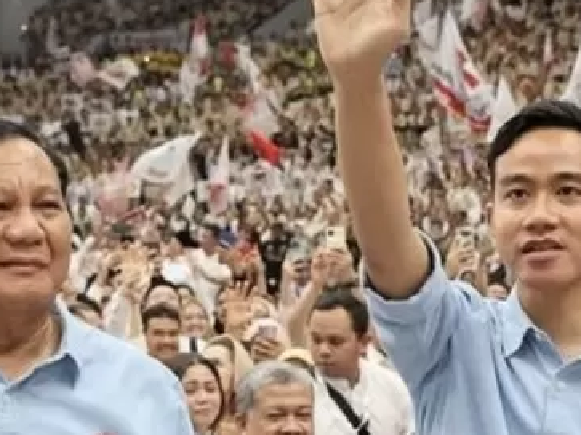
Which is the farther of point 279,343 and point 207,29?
point 207,29

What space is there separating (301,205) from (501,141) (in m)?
16.9

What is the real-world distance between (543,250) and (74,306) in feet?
16.8

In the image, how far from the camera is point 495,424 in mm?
2471

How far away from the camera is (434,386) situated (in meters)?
2.51

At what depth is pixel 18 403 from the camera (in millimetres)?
2187

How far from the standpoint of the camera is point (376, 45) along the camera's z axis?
7.34 ft

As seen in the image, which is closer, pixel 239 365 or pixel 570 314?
pixel 570 314

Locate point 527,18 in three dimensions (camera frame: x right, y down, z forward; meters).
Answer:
(3.43, -2.88, 24.45)

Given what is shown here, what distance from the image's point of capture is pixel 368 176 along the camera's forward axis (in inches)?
89.5

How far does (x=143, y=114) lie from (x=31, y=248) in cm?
2596

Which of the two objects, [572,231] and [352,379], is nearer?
[572,231]

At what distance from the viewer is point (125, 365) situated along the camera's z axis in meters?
2.30

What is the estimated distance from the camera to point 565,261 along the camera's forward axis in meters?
2.46

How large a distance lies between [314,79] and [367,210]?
78.2 ft

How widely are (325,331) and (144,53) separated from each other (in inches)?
1068

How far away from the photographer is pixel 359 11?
7.46 feet

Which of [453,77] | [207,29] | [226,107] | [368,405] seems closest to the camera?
[368,405]

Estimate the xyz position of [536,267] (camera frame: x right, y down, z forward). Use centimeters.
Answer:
(36, 8, 247)

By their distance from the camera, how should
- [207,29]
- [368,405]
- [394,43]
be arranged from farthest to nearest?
1. [207,29]
2. [368,405]
3. [394,43]

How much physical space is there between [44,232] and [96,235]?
42.3 ft

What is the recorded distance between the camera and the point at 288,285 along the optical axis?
33.9 ft

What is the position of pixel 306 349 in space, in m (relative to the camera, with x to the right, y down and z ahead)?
(0.06, 0.50, 6.21)
